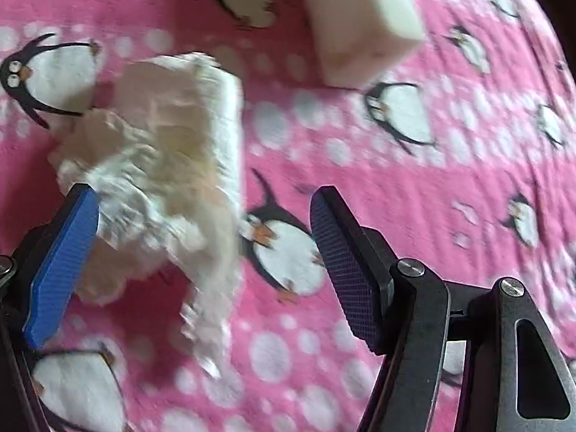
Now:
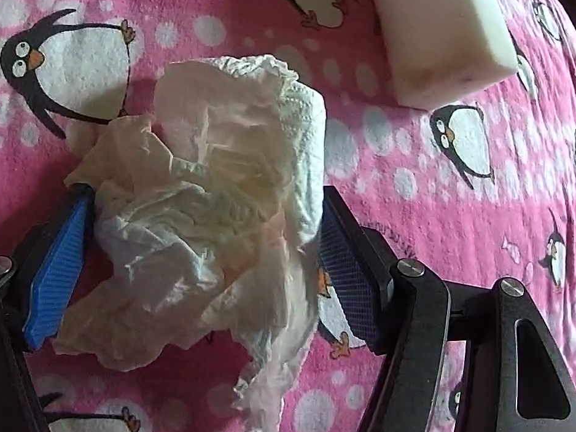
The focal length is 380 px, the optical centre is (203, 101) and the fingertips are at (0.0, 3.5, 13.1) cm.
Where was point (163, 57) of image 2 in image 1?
[121, 64]
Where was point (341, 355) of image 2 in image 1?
[288, 300]
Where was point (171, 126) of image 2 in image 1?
[128, 113]
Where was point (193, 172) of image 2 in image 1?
[145, 137]
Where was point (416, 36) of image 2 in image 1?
[333, 25]
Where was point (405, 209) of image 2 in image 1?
[340, 173]
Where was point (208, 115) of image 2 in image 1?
[154, 102]
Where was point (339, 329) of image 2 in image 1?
[282, 276]
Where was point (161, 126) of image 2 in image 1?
[116, 111]
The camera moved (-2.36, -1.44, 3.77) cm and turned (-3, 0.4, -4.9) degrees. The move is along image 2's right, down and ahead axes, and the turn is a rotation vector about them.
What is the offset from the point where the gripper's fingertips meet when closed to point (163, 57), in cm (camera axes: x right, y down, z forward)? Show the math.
Match in image 1: (121, 64)
Lens distortion: small
With the camera's turn undone = (121, 64) rotated by (3, -0.4, 4.9) degrees = (122, 37)
Shift in x = 122 − 163 = -41 px
Pixels from centre = 122 − 203 = -81 px
Depth = (focal length × move right − pixels from centre × move ahead) / shift = (380 × (-2.36) − (-81) × 3.77) / (-41) = (-896.8 − (-305.37)) / (-41) = -591.43 / (-41) = 14.4 cm
Right of the camera = (x − centre x) × depth / focal length = (163 − 203) × 14.4 / 380 = -1.5 cm
Down from the camera = (y − centre y) × depth / focal length = (57 − 101) × 14.4 / 380 = -1.7 cm
Offset = (right, down, depth) − fingertips = (-1.5, -1.7, 14.4) − (0.0, 3.5, 13.1) = (-1.5, -5.2, 1.3) cm
Would closing now pinch that exact spot? no
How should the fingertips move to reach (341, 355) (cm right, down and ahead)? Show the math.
Match in image 1: (288, 300)
Lens distortion: too large to triangulate
Depth ≈ 11.3 cm
Right of the camera ≈ 5.2 cm
Down from the camera ≈ 9.6 cm
Offset = (right, down, depth) − fingertips = (5.2, 9.6, 11.3) − (0.0, 3.5, 13.1) = (5.2, 6.1, -1.8) cm
Would closing now pinch that exact spot? no
